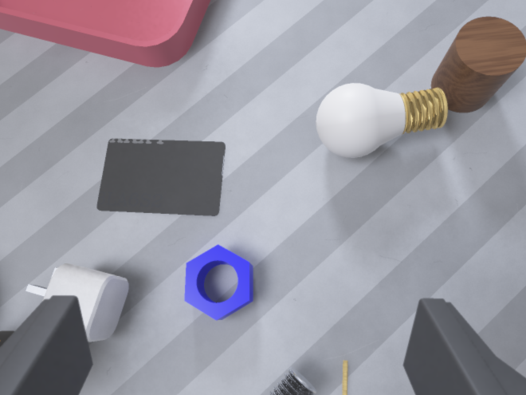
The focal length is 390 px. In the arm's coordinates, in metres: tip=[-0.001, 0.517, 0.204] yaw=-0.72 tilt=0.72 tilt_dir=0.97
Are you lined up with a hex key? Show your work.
Hex key: at (344, 391)
Where the gripper would land if it went straight down: (276, 320)
Error right in the image ≈ 0.039 m
Error up in the image ≈ -0.039 m
Image right, in the arm's axes = (cos(yaw), sin(yaw)) = (cos(-0.72), sin(-0.72)) = (0.752, -0.659)
Image up, in the arm's axes = (-sin(yaw), cos(yaw)) = (0.659, 0.752)
Move = error right × image right + error up × image up = 0.039 × (0.752, -0.659) + (-0.039) × (0.659, 0.752) = (0.004, -0.055) m
Goal = tip + move = (-0.001, 0.517) + (0.004, -0.055) = (0.003, 0.462) m
Distance to move = √(0.004² + (-0.055)²) = 0.055 m
Lined up (within 0.02 m)? 0.055 ≥ 0.02, so no
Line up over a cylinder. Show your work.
Cylinder: at (479, 62)
Where the gripper would land if it went straight down: (276, 320)
Error right in the image ≈ 0.121 m
Error up in the image ≈ 0.147 m
Image right, in the arm's axes = (cos(yaw), sin(yaw)) = (cos(-0.72), sin(-0.72)) = (0.752, -0.659)
Image up, in the arm's axes = (-sin(yaw), cos(yaw)) = (0.659, 0.752)
Move = error right × image right + error up × image up = 0.121 × (0.752, -0.659) + 0.147 × (0.659, 0.752) = (0.188, 0.031) m
Goal = tip + move = (-0.001, 0.517) + (0.188, 0.031) = (0.187, 0.548) m
Distance to move = √(0.188² + 0.031²) = 0.191 m
Already lined up (within 0.02 m)? 0.191 ≥ 0.02, so no
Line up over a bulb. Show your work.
Bulb: at (375, 116)
Where the gripper would land if it went straight down: (276, 320)
Error right in the image ≈ 0.060 m
Error up in the image ≈ 0.115 m
Image right, in the arm's axes = (cos(yaw), sin(yaw)) = (cos(-0.72), sin(-0.72)) = (0.752, -0.659)
Image up, in the arm's axes = (-sin(yaw), cos(yaw)) = (0.659, 0.752)
Move = error right × image right + error up × image up = 0.060 × (0.752, -0.659) + 0.115 × (0.659, 0.752) = (0.121, 0.047) m
Goal = tip + move = (-0.001, 0.517) + (0.121, 0.047) = (0.120, 0.564) m
Distance to move = √(0.121² + 0.047²) = 0.130 m
Already lined up (within 0.02 m)? 0.130 ≥ 0.02, so no
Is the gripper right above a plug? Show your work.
Plug: at (92, 294)
Where the gripper would land if it went straight down: (276, 320)
Error right in the image ≈ -0.102 m
Error up in the image ≈ 0.014 m
Image right, in the arm's axes = (cos(yaw), sin(yaw)) = (cos(-0.72), sin(-0.72)) = (0.752, -0.659)
Image up, in the arm's axes = (-sin(yaw), cos(yaw)) = (0.659, 0.752)
Move = error right × image right + error up × image up = -0.102 × (0.752, -0.659) + 0.014 × (0.659, 0.752) = (-0.067, 0.078) m
Goal = tip + move = (-0.001, 0.517) + (-0.067, 0.078) = (-0.068, 0.595) m
Distance to move = √((-0.067)² + 0.078²) = 0.103 m
Lined up (within 0.02 m)? 0.103 ≥ 0.02, so no
